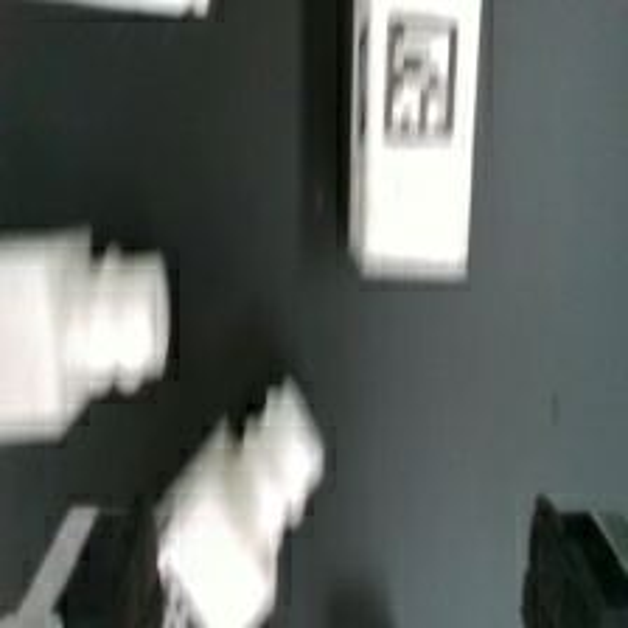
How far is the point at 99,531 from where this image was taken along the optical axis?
0.08 meters

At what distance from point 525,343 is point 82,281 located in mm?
155

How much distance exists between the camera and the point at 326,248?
0.16m

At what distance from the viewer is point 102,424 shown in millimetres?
163

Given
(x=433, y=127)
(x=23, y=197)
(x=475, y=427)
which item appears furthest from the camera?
(x=475, y=427)

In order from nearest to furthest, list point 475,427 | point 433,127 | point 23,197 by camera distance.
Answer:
1. point 433,127
2. point 23,197
3. point 475,427

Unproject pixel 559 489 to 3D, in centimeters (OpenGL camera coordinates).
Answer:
(9.8, -4.1, -18.0)

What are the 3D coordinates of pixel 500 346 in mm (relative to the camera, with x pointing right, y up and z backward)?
(70, -8, -171)

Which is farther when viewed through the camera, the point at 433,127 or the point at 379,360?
the point at 379,360

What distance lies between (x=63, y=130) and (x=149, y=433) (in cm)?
6.6

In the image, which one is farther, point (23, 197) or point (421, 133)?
point (23, 197)

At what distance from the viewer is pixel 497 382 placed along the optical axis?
0.567ft

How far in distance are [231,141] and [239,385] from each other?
5.0cm

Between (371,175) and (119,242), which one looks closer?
(371,175)

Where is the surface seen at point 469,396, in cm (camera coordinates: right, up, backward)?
(5.9, -1.9, -17.3)

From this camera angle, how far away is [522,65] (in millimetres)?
159

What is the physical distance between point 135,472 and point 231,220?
0.213 feet

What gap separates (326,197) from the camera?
159 mm

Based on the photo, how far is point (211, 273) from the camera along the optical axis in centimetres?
15.9

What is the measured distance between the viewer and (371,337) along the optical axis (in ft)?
0.55

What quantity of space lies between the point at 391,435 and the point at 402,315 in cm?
2.7

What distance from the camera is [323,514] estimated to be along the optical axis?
0.17 meters

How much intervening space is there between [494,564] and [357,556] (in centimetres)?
5.7
